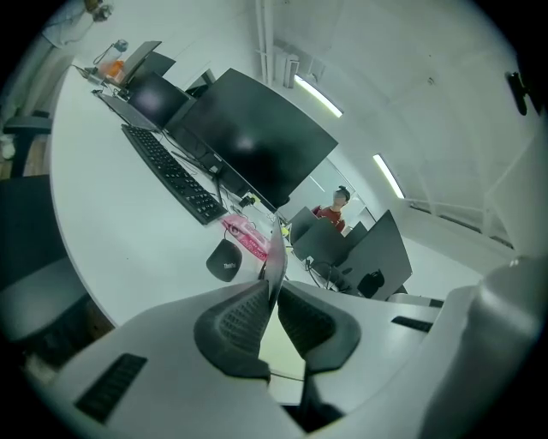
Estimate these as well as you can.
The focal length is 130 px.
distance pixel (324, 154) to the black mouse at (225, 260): 47.7 centimetres.
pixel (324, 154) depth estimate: 44.8 centimetres.
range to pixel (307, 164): 45.9 centimetres.
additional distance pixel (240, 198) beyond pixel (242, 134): 24.6 centimetres.
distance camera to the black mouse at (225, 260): 20.3 centimetres.
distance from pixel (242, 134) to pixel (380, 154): 332.4 centimetres.
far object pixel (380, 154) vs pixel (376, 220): Pixel (376, 220).
